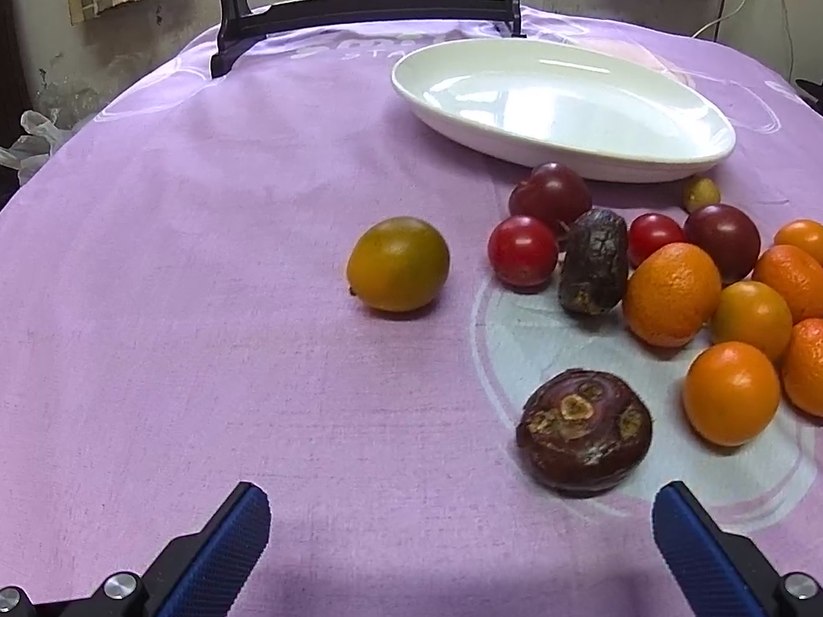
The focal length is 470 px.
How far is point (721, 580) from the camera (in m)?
0.073
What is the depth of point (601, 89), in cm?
35.4
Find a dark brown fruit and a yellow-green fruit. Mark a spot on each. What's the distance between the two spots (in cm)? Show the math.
Dark brown fruit: at (583, 432), depth ~ 13.5 cm
Yellow-green fruit: at (399, 264), depth ~ 17.0 cm
Offset in the image plane ~ 8.2 cm
Depth offset = 17.0 - 13.5 = 3.5 cm
Distance = sqrt(offset in the image plane**2 + depth offset**2) = sqrt(8.2**2 + 3.5**2) = 8.9 cm
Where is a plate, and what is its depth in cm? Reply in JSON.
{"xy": [620, 165], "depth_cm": 21.9}
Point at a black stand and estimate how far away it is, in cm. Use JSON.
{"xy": [368, 7], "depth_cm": 43.5}
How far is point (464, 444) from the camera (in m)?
0.156
